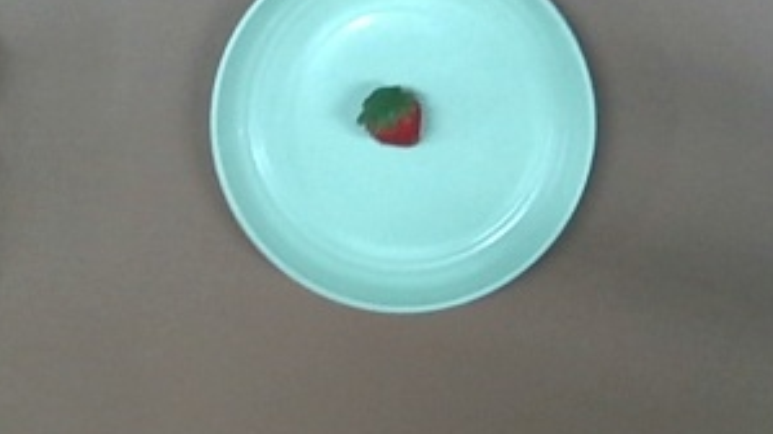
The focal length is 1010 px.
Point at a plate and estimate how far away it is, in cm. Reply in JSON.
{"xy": [427, 226], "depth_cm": 54.4}
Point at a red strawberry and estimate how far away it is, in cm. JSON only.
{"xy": [394, 114], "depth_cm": 51.2}
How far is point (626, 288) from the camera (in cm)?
55.3
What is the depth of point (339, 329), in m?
0.565
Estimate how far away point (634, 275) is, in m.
0.552
